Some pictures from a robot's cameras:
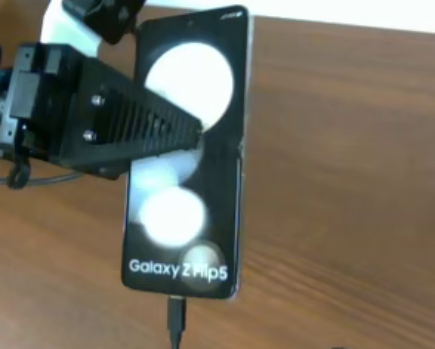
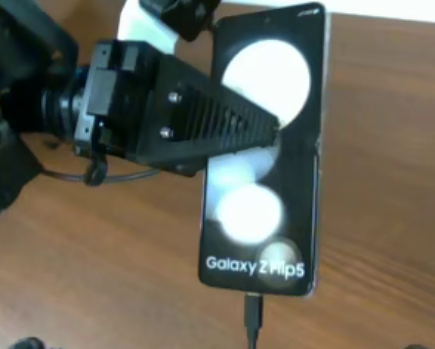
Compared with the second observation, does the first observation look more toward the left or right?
right
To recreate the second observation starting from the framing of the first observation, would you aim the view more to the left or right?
left
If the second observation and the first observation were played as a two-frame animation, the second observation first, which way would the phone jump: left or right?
left
